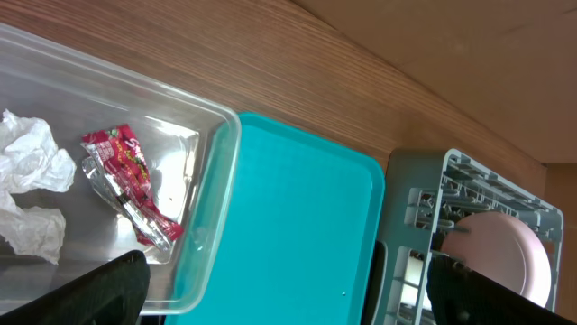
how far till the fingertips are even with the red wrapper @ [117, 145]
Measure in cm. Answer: 19.7 centimetres
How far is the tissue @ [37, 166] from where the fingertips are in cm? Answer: 28.3 centimetres
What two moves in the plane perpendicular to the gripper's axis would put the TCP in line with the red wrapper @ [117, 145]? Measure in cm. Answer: Left 17.1 centimetres, down 4.0 centimetres
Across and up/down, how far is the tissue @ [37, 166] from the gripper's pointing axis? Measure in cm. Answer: Left 22.8 centimetres, down 4.6 centimetres
